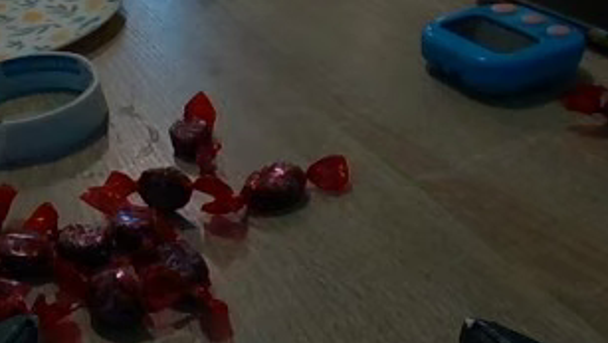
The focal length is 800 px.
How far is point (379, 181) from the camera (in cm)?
31.5
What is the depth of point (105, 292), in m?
0.259
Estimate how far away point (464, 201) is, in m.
0.297
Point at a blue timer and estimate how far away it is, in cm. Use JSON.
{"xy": [498, 50], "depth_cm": 35.7}
